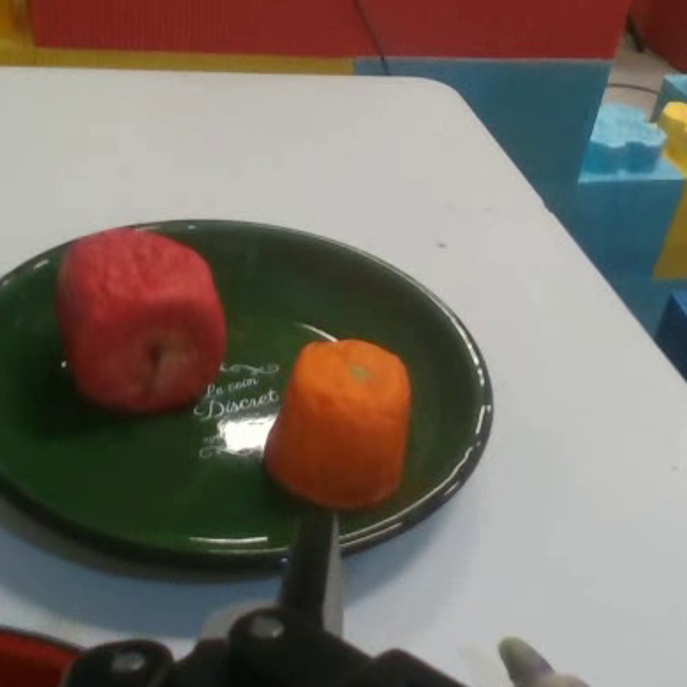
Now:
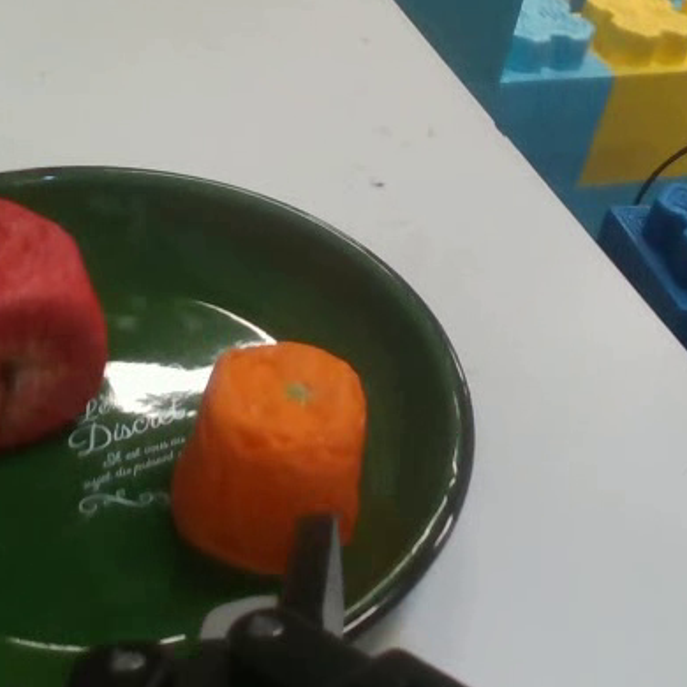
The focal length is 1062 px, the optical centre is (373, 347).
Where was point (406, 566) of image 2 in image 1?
[430, 498]
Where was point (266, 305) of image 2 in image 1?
[345, 327]
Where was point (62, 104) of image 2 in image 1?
[198, 180]
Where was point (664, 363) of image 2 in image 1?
[663, 388]
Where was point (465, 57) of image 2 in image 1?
[545, 159]
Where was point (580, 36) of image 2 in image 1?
[654, 143]
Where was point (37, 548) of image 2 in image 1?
[169, 478]
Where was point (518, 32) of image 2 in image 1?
[595, 139]
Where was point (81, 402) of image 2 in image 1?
[204, 383]
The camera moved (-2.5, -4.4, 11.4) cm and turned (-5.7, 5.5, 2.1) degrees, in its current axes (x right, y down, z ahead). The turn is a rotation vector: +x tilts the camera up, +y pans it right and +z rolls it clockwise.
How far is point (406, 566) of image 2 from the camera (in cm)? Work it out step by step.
Same point in image 1: (430, 498)
Lens distortion: small
Without the rotation = (430, 498) rotated by (5.7, -5.5, -2.1) degrees = (331, 391)
Disparity in y = 391 - 566 = -175 px
Pixels from centre = 391 - 347 = 44 px
Depth = (focal length · move down - pixels from centre · move ahead) / disparity = (1062 · (-4.4) - 44 · 11.4) / (-175) = (-4672.8 - 501.6) / (-175) = -5174.4 / (-175) = 29.6 cm
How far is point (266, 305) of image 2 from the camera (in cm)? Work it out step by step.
Same point in image 1: (345, 327)
Lens distortion: small
Without the rotation = (345, 327) rotated by (5.7, -5.5, -2.1) degrees = (239, 223)
Disparity in y = 223 - 305 = -82 px
Pixels from centre = 223 - 347 = -124 px
Depth = (focal length · move down - pixels from centre · move ahead) / disparity = (1062 · (-4.4) - (-124) · 11.4) / (-82) = (-4672.8 - (-1413.6)) / (-82) = -3259.2 / (-82) = 39.7 cm
